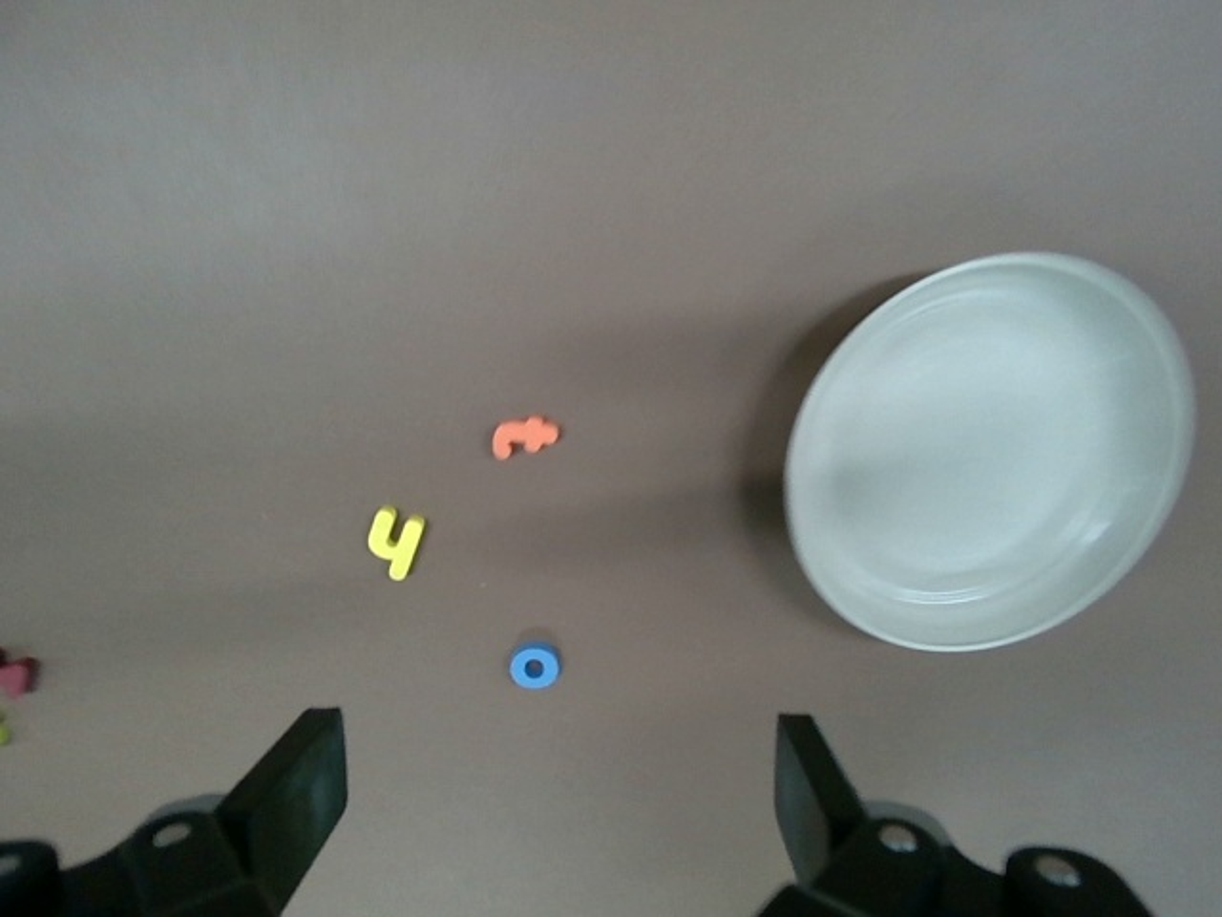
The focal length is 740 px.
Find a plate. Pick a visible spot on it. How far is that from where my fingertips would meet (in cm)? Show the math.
Where the fingertips would meet: pixel (567, 730), depth: about 16.4 cm
Plate: pixel (990, 444), depth: about 37.0 cm
Ahead = object depth - fingertip depth = 37.0 - 16.4 = 20.6 cm
Right of the fingertips: about 19.9 cm
Down from the fingertips: about -6.9 cm
Straight-line distance = sqrt(ahead^2 + right^2 + down^2) = sqrt(20.6^2 + 19.9^2 + (-6.9)^2) = 29.5 cm
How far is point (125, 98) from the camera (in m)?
0.305
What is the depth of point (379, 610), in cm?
38.1
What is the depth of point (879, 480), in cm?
36.9
